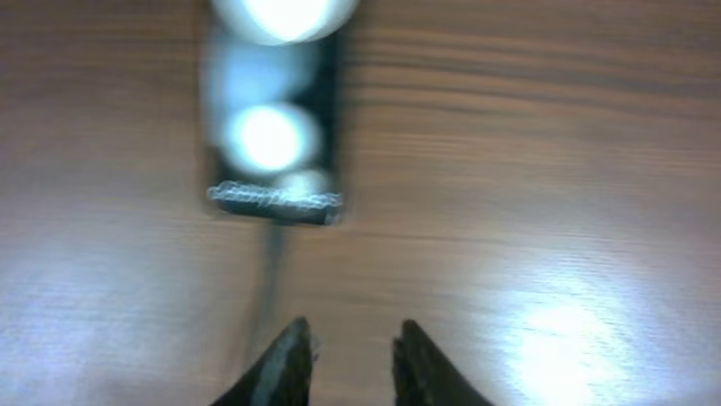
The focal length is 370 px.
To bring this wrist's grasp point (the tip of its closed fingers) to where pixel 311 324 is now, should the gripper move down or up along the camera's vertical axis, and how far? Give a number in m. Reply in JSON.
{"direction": "down", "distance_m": 0.037}

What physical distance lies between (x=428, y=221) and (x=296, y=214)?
0.235ft

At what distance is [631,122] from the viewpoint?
0.606ft

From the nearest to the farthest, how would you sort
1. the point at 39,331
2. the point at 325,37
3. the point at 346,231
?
the point at 325,37, the point at 346,231, the point at 39,331

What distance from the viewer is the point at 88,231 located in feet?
0.69

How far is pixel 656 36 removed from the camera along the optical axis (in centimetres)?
17.6

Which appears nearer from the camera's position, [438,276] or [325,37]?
[325,37]

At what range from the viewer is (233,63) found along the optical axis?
0.609ft

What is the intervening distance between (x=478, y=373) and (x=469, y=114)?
151 mm

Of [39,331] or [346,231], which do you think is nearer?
[346,231]

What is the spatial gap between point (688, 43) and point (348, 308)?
21.9 centimetres

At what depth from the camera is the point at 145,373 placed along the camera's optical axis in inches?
8.95

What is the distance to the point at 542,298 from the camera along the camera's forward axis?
20.6 cm

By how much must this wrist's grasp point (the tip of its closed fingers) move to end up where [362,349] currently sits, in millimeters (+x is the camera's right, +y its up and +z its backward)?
(3, -53, -122)

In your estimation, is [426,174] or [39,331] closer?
[426,174]

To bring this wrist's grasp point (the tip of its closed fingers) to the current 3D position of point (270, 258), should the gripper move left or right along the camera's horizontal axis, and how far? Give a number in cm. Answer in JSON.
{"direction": "left", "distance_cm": 4.9}

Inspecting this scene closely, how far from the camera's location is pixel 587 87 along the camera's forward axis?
7.17 inches

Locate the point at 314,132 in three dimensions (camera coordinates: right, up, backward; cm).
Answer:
(-2.2, 3.6, -19.0)

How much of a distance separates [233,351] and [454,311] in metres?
0.13

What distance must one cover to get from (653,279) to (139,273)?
0.29 metres

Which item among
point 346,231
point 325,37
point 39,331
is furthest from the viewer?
point 39,331

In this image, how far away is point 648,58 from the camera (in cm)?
17.8

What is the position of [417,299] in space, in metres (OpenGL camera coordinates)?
(0.034, -0.056, -0.209)

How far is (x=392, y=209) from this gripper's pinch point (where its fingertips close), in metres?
0.11

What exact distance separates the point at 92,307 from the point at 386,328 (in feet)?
0.58

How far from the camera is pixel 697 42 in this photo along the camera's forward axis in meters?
0.18

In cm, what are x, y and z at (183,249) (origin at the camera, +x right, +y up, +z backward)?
(-10.0, -2.7, -20.9)
